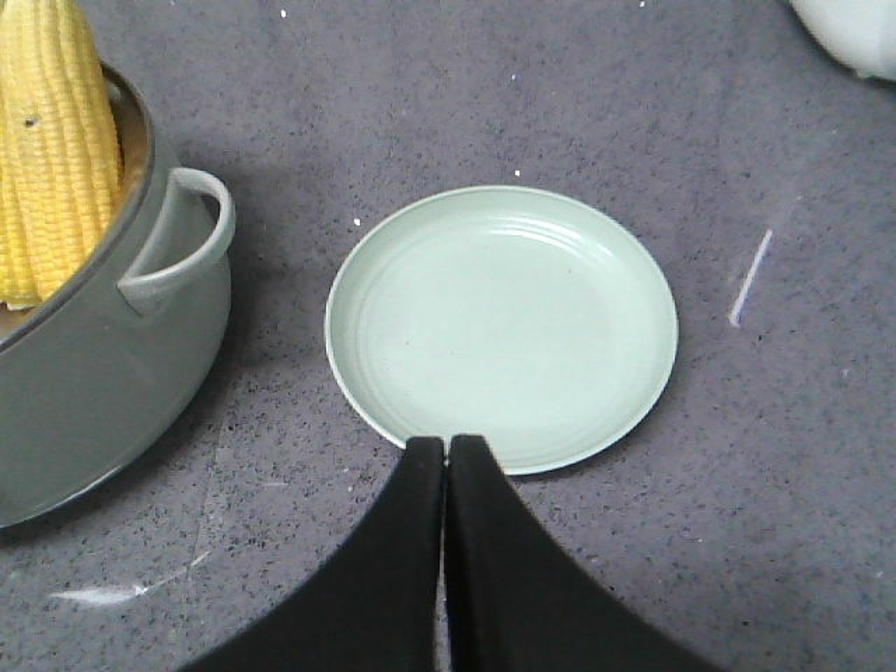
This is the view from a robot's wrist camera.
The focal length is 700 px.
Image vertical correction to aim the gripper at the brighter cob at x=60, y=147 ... up
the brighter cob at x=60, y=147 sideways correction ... 17.5 cm left
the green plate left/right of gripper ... right
